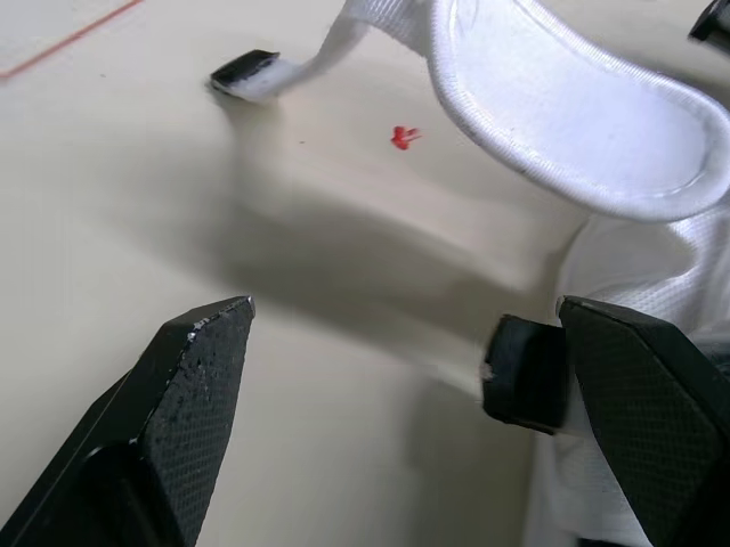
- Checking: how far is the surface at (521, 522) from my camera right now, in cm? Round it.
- 10 centimeters
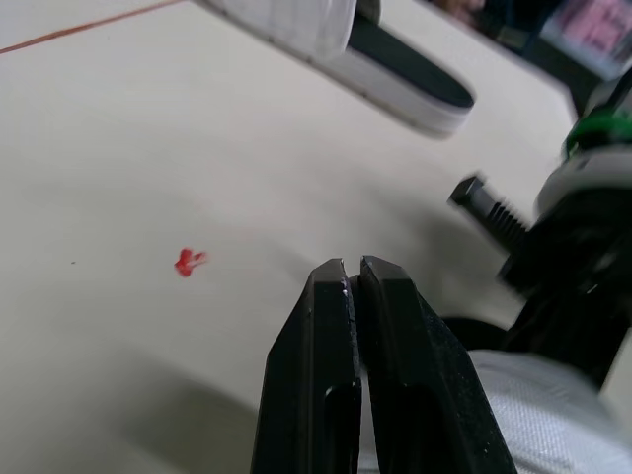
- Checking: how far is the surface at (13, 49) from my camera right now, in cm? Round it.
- 18 centimeters
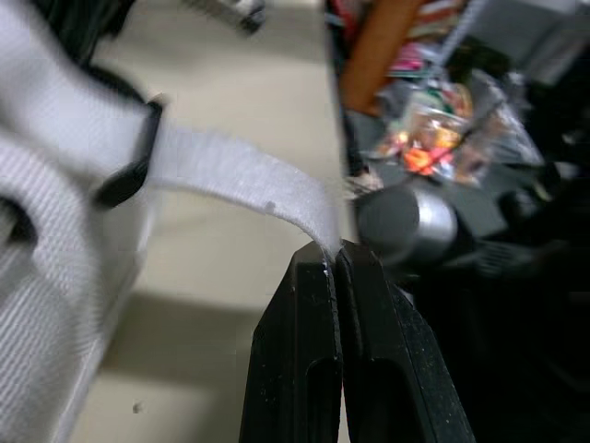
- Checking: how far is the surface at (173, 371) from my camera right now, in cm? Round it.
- 9 centimeters
